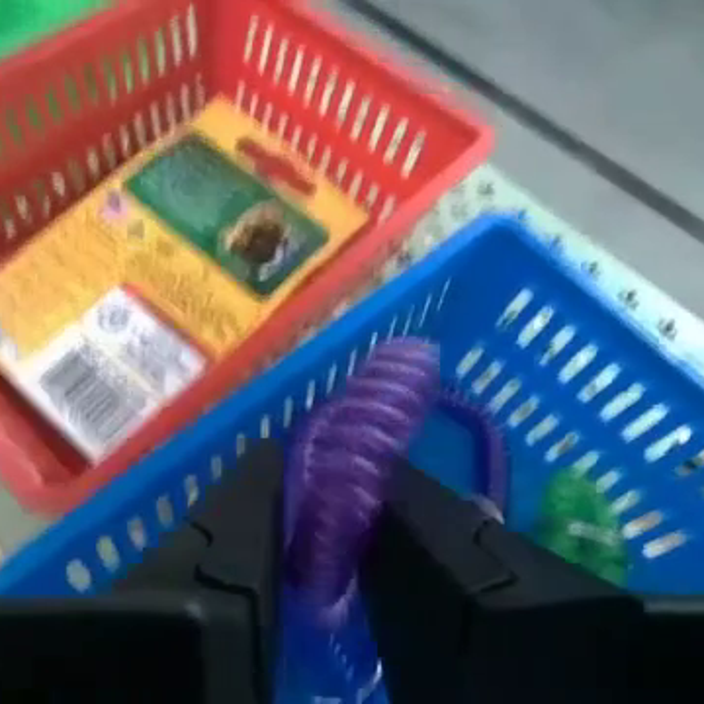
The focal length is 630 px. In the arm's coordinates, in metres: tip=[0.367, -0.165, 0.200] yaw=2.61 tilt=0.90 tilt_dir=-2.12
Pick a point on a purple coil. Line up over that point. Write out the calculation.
Purple coil: pixel (358, 433)
Where the gripper would land: (281, 621)
Error right in the image ≈ 0.004 m
Error up in the image ≈ -0.001 m
Image right, in the arm's axes = (cos(yaw), sin(yaw)) = (cos(2.61), sin(2.61)) = (-0.862, 0.507)
Image up, in the arm's axes = (-sin(yaw), cos(yaw)) = (-0.507, -0.862)
Move = error right × image right + error up × image up = 0.004 × (-0.862, 0.507) + (-0.001) × (-0.507, -0.862) = (-0.003, 0.003) m
Goal = tip + move = (0.367, -0.165) + (-0.003, 0.003) = (0.364, -0.162) m
Length of the move = √((-0.003)² + 0.003²) = 0.004 m
Lined up before the move (within 0.02 m)? 0.004 < 0.02, so yes
